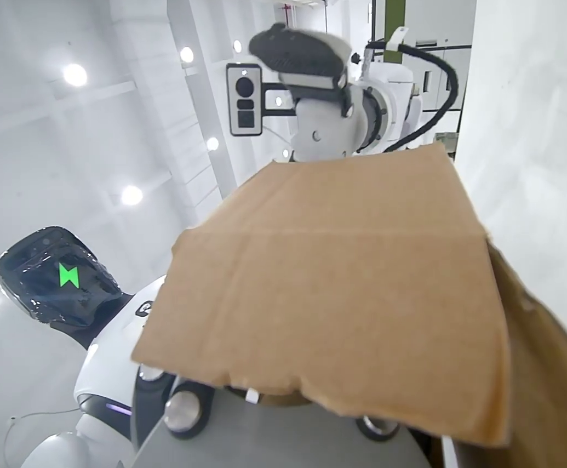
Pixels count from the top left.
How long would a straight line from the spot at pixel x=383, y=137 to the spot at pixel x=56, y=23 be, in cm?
about 524.4cm
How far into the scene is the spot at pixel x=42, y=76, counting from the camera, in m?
about 3.353m
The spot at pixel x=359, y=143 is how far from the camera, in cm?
about 22.4cm
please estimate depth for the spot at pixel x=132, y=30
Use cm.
about 376.5cm
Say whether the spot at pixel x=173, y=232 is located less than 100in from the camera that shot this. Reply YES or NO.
NO
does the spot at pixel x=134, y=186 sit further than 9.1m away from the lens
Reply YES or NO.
NO
